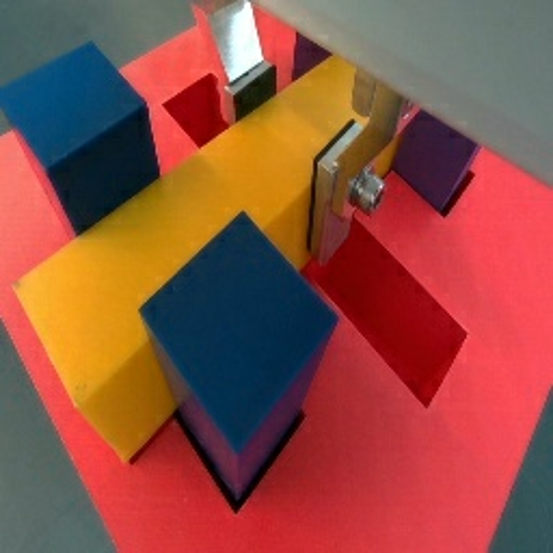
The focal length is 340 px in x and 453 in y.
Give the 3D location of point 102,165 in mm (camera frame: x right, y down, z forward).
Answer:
(-46, -23, 92)

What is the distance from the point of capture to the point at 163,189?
0.108m

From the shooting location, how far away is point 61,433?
0.357ft

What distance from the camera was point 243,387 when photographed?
6.3 centimetres

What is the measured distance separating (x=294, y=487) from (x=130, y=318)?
6.6 cm

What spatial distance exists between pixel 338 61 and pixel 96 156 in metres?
0.109

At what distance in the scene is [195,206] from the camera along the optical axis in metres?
0.106

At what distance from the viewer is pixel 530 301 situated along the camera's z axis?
147 mm

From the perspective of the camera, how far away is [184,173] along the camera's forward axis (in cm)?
11.2

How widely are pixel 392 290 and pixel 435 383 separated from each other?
0.036 m

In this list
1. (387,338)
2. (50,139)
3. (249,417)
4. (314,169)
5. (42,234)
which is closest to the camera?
(249,417)

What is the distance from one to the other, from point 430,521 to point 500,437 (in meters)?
0.037

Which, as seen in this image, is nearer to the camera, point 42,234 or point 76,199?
point 76,199

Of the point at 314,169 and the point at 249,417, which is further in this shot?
the point at 314,169

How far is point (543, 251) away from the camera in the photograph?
15.9 centimetres

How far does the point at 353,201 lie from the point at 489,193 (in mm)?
104

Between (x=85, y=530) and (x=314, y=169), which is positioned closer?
(x=314, y=169)

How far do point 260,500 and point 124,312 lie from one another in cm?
6.1

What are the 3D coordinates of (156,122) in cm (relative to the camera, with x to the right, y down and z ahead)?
(-5.7, -5.8, 16.9)

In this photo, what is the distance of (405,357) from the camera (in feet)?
0.569

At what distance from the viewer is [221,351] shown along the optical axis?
66mm

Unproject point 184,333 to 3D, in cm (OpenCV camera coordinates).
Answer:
(-1.7, 0.9, 6.7)

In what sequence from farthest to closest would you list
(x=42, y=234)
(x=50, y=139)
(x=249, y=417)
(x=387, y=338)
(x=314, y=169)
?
(x=387, y=338), (x=42, y=234), (x=314, y=169), (x=50, y=139), (x=249, y=417)
